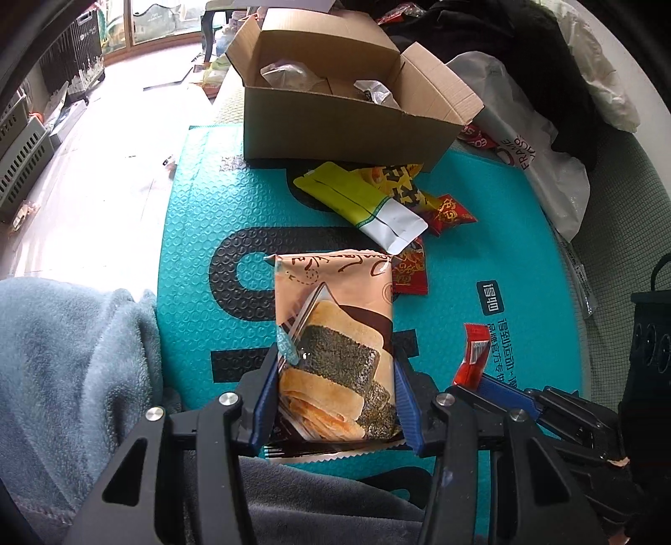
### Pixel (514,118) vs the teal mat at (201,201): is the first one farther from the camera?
Yes

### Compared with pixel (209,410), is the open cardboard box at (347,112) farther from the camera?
Yes

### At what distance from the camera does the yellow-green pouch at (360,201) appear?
22.2 centimeters

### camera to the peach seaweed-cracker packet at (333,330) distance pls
10.9 centimeters

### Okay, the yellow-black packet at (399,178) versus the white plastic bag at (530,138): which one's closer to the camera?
The yellow-black packet

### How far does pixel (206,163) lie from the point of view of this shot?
22.4 centimeters

